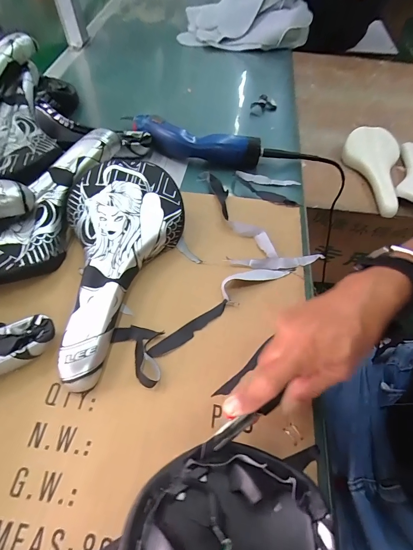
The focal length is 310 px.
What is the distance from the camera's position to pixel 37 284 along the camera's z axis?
34.8 centimetres

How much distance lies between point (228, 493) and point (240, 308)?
17.0cm

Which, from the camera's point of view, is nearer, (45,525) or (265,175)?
(45,525)

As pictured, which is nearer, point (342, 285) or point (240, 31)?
point (342, 285)

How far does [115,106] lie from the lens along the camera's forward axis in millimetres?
1280

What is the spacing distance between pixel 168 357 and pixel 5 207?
0.774 feet

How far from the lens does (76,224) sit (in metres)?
0.363

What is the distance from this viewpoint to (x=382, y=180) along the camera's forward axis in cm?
86.2

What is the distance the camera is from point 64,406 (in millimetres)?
279

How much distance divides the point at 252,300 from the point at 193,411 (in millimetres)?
132

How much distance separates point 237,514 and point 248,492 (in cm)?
2.0

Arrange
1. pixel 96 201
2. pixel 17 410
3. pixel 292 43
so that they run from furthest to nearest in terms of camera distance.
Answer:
1. pixel 292 43
2. pixel 96 201
3. pixel 17 410

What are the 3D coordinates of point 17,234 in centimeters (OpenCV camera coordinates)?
(-21.1, -4.5, 34.3)

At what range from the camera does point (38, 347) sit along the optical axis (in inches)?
11.23

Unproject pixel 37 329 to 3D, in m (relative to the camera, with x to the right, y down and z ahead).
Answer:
(-0.162, 0.053, 0.295)

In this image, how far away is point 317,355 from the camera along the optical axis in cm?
23.0

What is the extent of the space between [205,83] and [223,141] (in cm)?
66.5

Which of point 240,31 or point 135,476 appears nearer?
point 135,476

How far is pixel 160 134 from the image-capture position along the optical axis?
49.2 cm

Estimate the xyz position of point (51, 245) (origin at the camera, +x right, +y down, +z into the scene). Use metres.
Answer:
(-0.177, -0.034, 0.351)

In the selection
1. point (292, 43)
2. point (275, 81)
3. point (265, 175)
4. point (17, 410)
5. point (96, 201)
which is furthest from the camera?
point (275, 81)

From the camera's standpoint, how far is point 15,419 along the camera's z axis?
273 millimetres

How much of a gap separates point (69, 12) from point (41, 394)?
0.834 m
